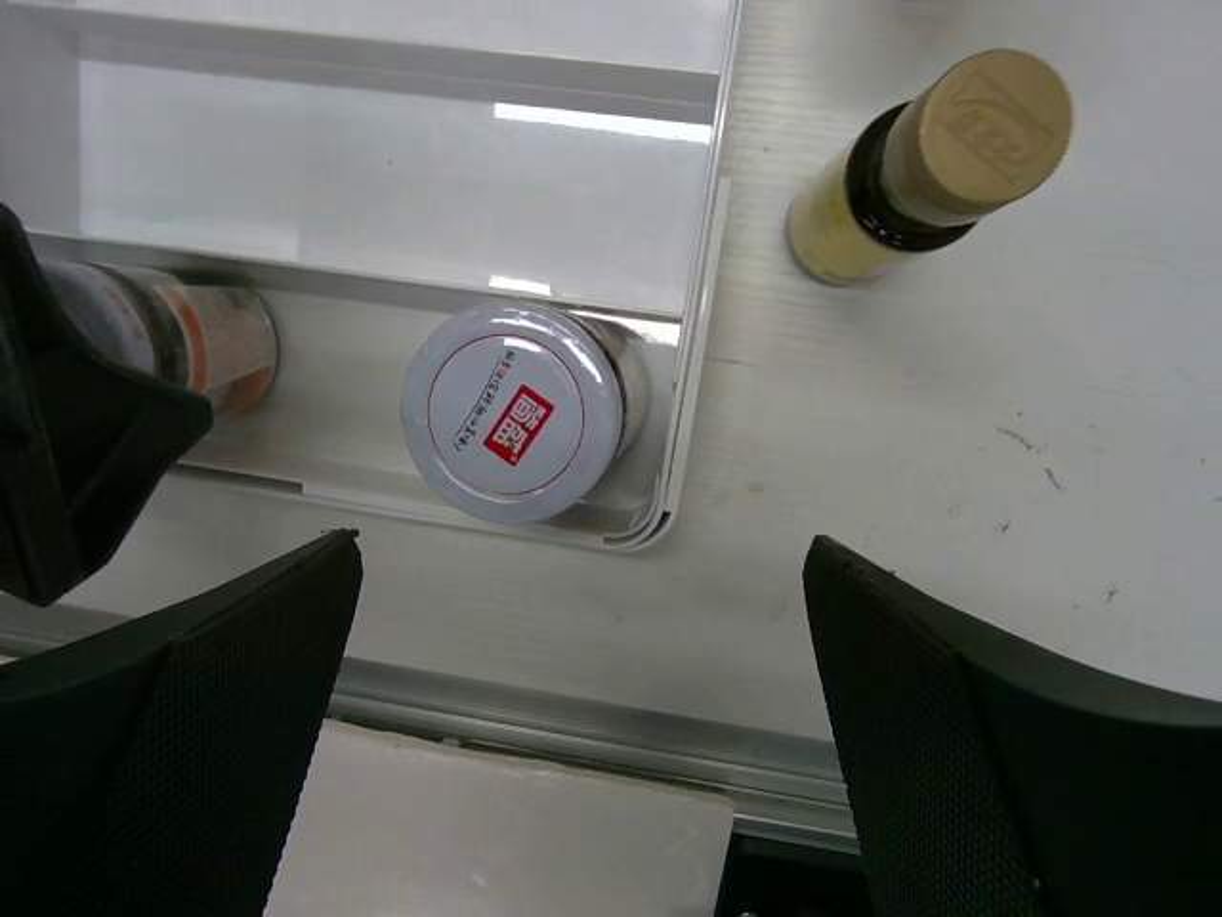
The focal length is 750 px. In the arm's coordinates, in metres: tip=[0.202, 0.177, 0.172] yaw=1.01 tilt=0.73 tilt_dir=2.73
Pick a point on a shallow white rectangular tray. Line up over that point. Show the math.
Shallow white rectangular tray: at (396, 163)
Going straight down, the gripper lands at: (646, 448)
Gap right in the image ≈ -0.100 m
Gap up in the image ≈ 0.111 m
Image right, in the arm's axes = (cos(yaw), sin(yaw)) = (cos(1.01), sin(1.01)) = (0.532, 0.847)
Image up, in the arm's axes = (-sin(yaw), cos(yaw)) = (-0.847, 0.532)
Move = gap right × image right + gap up × image up = -0.100 × (0.532, 0.847) + 0.111 × (-0.847, 0.532) = (-0.147, -0.026) m
Target = tip + move = (0.202, 0.177) + (-0.147, -0.026) = (0.055, 0.151) m
Distance to move = √((-0.147)² + (-0.026)²) = 0.149 m
Lined up before the move (within 0.02 m)? 0.149 ≥ 0.02, so no
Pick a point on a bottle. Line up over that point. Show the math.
Bottle: at (524, 405)
Going straight down, the gripper lands at: (646, 448)
Gap right in the image ≈ -0.026 m
Gap up in the image ≈ 0.024 m
Image right, in the arm's axes = (cos(yaw), sin(yaw)) = (cos(1.01), sin(1.01)) = (0.532, 0.847)
Image up, in the arm's axes = (-sin(yaw), cos(yaw)) = (-0.847, 0.532)
Move = gap right × image right + gap up × image up = -0.026 × (0.532, 0.847) + 0.024 × (-0.847, 0.532) = (-0.034, -0.009) m
Target = tip + move = (0.202, 0.177) + (-0.034, -0.009) = (0.168, 0.168) m
Distance to move = √((-0.034)² + (-0.009)²) = 0.035 m
Lined up before the move (within 0.02 m)? 0.035 ≥ 0.02, so no
